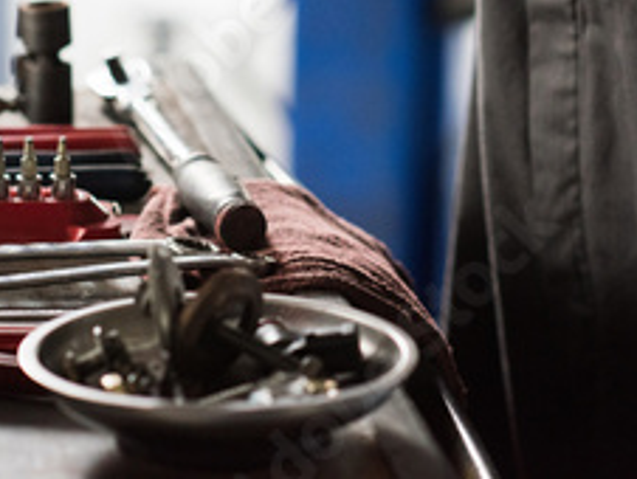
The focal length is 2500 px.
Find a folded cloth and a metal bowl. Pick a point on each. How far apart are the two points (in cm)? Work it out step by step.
Folded cloth: pixel (319, 260), depth ~ 102.8 cm
Metal bowl: pixel (218, 415), depth ~ 83.8 cm
Offset in the image plane ~ 4.8 cm
Depth offset = 102.8 - 83.8 = 19.0 cm
Straight-line distance = sqrt(offset in the image plane**2 + depth offset**2) = sqrt(4.8**2 + 19.0**2) = 19.6 cm
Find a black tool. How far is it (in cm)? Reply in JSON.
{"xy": [184, 159], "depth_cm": 114.5}
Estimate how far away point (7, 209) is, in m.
1.080
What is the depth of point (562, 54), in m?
1.257
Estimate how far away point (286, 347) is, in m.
0.885
